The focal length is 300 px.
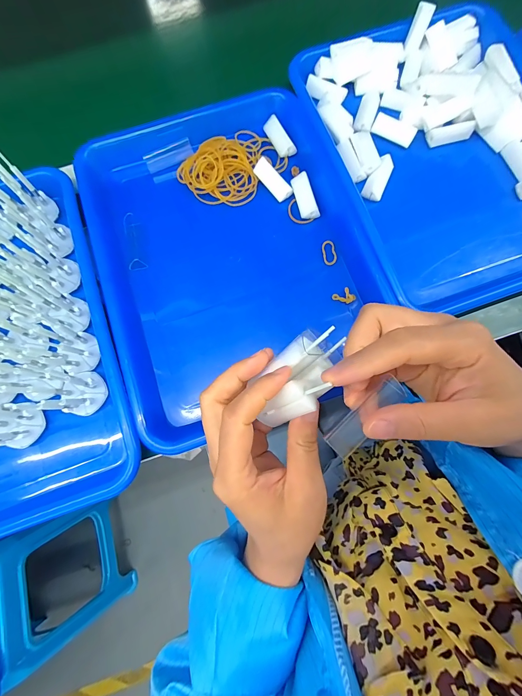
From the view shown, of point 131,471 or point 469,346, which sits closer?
point 469,346

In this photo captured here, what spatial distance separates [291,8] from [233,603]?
73.26 inches

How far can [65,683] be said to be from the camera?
105.0cm

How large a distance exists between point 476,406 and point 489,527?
0.094 metres

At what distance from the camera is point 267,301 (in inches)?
11.60

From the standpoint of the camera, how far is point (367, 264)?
10.86 inches

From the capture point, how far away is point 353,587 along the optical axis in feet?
0.626

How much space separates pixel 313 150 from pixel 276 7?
1.486 meters

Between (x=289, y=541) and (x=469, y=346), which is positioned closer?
(x=469, y=346)

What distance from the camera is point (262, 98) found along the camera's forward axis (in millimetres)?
324

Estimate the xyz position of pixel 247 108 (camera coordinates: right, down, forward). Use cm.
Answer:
(-1.5, -26.7, 33.1)

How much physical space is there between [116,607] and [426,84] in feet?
5.880

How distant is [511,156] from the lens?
12.48 inches

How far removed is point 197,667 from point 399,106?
544mm

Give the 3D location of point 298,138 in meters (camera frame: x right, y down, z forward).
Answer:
(0.041, -0.226, 0.321)

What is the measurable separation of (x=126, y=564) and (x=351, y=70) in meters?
1.221

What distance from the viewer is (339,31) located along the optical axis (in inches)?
49.27

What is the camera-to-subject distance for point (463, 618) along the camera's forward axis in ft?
0.534

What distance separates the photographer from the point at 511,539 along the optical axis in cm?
17.3

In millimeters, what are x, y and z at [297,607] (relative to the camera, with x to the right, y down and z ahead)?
(24, 175, 201)

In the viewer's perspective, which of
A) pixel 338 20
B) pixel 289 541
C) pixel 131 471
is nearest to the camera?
pixel 289 541

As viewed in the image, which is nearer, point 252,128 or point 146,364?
point 146,364

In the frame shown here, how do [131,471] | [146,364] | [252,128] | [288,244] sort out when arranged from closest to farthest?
[131,471], [146,364], [288,244], [252,128]
